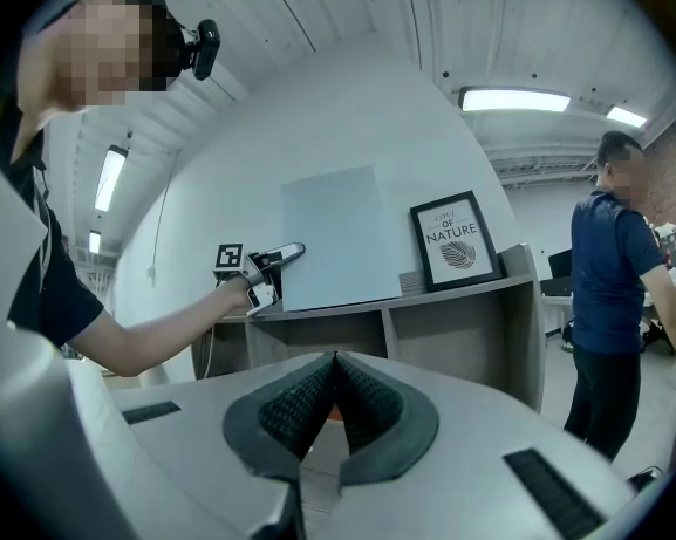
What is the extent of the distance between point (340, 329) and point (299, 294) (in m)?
0.145

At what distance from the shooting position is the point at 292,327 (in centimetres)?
47.1

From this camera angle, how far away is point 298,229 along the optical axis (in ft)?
1.254

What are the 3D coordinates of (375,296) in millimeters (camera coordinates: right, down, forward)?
(71, 51, 331)

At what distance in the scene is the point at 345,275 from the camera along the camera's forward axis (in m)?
0.347

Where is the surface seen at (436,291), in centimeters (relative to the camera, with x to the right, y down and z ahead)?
(20.0, 4.3, 33.3)

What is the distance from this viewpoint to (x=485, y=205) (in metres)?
0.338

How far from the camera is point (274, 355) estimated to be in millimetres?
422

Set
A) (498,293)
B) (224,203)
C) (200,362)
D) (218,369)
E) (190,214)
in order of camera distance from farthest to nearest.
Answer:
1. (190,214)
2. (224,203)
3. (218,369)
4. (200,362)
5. (498,293)

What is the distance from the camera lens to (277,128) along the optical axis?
0.649 m

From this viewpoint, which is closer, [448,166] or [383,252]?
[383,252]

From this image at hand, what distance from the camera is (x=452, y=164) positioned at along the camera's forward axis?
0.377m

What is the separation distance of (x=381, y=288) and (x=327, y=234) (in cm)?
15.6

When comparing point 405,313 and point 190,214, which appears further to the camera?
point 190,214

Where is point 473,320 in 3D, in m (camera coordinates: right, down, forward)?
(0.295, 0.110, 0.323)

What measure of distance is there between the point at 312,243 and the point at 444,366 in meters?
0.399

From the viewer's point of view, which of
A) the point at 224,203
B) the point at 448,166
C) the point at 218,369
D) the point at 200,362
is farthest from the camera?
the point at 224,203

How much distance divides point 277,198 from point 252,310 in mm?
416

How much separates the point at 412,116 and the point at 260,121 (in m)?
0.756

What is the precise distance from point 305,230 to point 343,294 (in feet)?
0.534

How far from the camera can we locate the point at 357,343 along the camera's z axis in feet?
1.327

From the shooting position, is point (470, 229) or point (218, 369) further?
point (218, 369)

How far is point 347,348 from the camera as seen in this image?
1.351 ft
